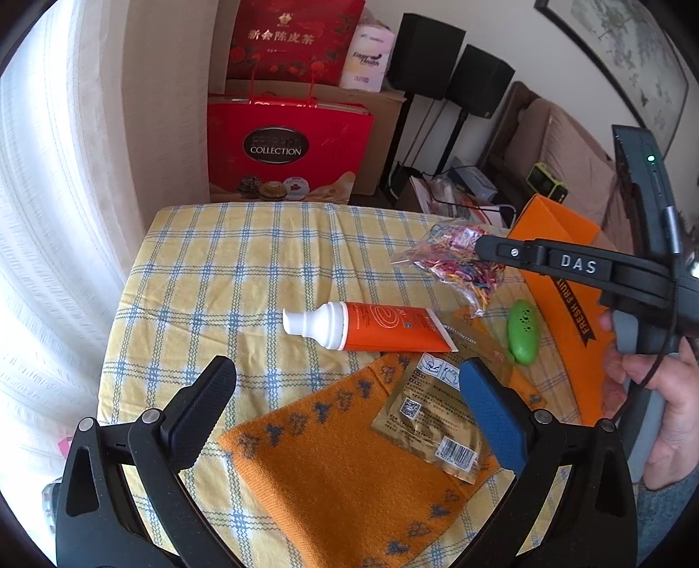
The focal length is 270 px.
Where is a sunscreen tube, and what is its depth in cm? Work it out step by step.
Pixel: (343, 326)
Endpoints: (369, 350), (371, 304)
Apparent size = sqrt((371 - 369)^2 + (350 - 304)^2) = 46 px
Real size: about 3.1 cm
Distance = focal length * real size / apparent size = 270 * 3.1 / 46 = 18.2 cm
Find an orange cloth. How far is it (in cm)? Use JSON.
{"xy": [348, 496], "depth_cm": 11.4}
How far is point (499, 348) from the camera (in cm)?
20.6
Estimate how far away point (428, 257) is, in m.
0.192
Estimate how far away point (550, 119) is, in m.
0.616
